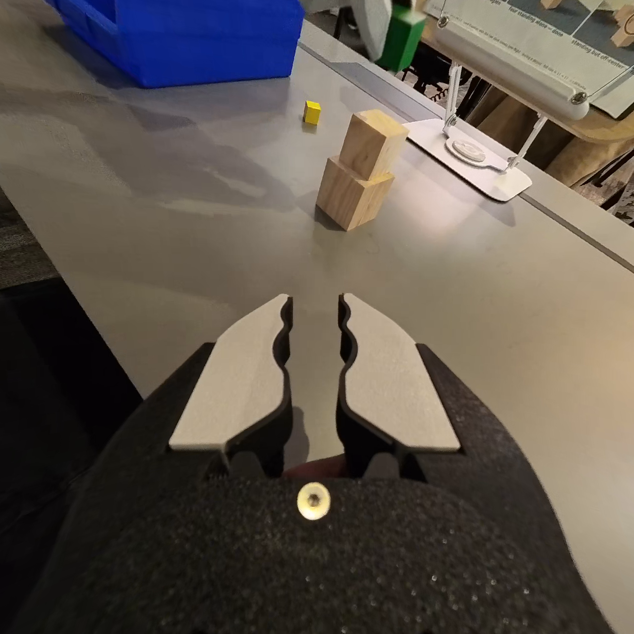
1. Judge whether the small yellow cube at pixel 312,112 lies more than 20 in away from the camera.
No.
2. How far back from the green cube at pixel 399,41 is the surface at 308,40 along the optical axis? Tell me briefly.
Looks like 17.4 in.
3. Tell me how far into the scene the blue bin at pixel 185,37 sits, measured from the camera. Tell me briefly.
12.7 in.
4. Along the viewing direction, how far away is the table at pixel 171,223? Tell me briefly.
9.1 in or so.
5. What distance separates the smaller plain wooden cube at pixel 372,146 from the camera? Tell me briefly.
Estimated at 9.0 in.
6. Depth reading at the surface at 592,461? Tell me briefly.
Around 8.1 in.
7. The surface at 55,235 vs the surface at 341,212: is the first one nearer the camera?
Yes.
